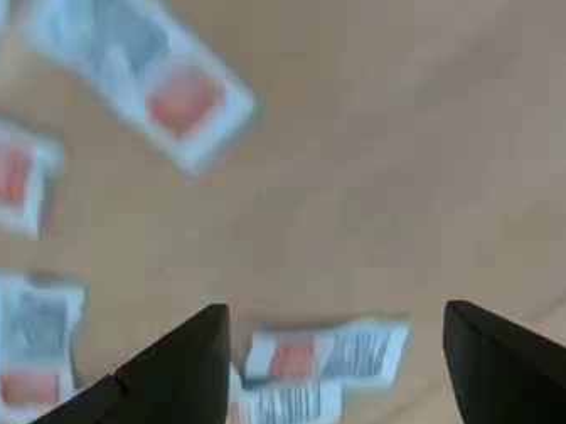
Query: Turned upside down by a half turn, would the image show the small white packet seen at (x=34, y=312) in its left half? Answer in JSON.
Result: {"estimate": "no"}
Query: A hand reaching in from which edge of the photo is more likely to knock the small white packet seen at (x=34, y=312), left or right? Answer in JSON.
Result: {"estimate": "left"}
